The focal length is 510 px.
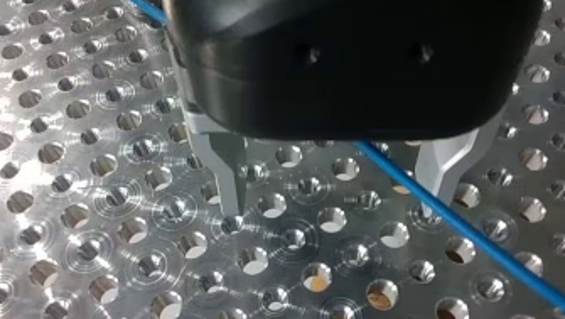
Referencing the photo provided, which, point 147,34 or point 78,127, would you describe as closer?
point 78,127

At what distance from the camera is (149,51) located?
20.9 cm

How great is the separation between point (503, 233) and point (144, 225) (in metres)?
0.11

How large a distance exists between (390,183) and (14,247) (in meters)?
0.12

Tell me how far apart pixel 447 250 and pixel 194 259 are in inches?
3.11

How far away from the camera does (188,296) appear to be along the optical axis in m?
0.15

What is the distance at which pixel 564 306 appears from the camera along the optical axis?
14.3cm

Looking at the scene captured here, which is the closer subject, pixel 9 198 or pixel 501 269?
pixel 501 269

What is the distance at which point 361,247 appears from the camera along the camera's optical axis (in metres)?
0.16

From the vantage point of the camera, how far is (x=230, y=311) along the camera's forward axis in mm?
150

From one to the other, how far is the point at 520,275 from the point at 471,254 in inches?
0.60

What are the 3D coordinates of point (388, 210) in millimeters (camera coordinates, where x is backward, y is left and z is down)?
(-166, -35, 17)

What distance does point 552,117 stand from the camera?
184mm

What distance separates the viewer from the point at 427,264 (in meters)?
0.15

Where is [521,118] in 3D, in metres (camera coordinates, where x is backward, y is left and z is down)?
(-0.184, -0.086, -0.015)

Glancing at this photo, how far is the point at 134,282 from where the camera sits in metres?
0.16

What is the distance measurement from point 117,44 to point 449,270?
15.4cm

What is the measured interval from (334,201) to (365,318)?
1.54 inches

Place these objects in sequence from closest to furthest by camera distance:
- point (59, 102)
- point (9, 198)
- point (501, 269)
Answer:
point (501, 269)
point (9, 198)
point (59, 102)

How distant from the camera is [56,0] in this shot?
0.746ft

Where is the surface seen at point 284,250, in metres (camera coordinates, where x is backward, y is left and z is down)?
(-0.160, -0.001, 0.029)

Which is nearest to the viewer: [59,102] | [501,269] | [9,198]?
[501,269]

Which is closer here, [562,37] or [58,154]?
[58,154]
